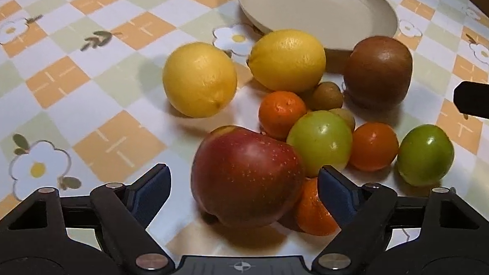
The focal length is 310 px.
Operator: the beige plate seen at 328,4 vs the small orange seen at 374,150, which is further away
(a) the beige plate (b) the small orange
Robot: a
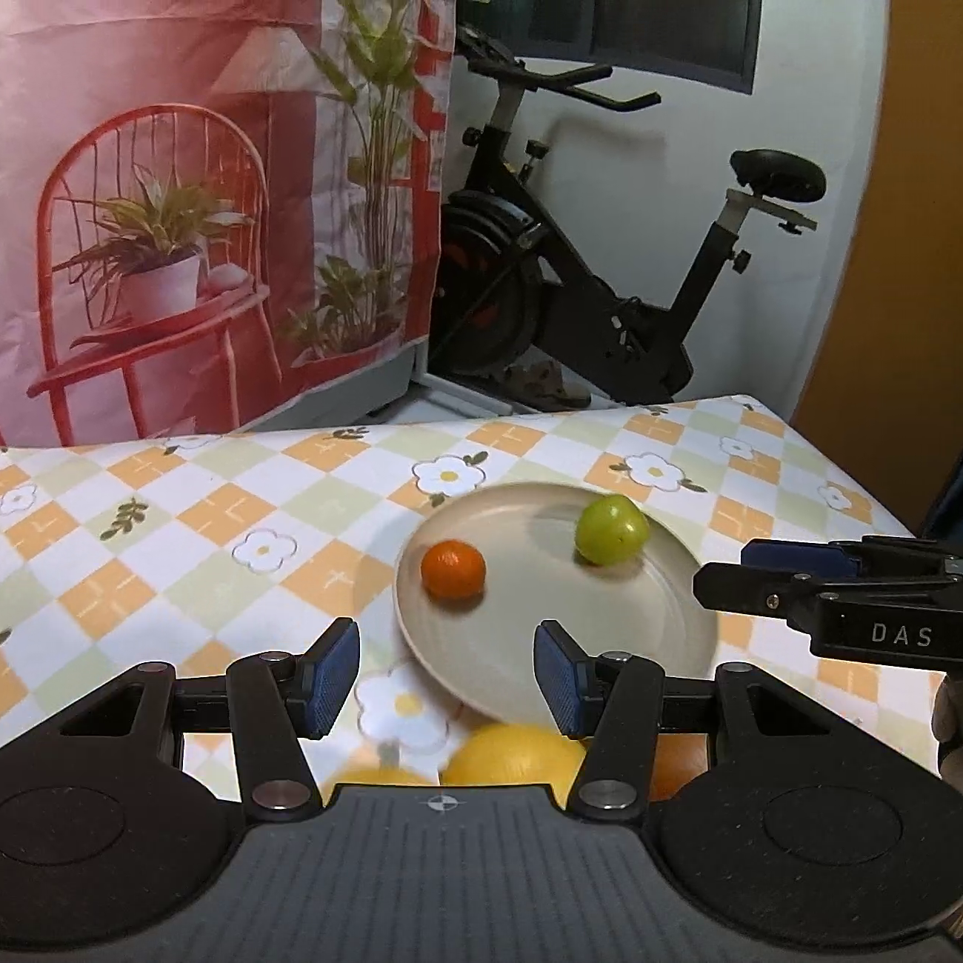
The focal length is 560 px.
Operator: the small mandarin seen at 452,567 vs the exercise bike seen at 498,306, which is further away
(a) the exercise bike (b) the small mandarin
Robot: a
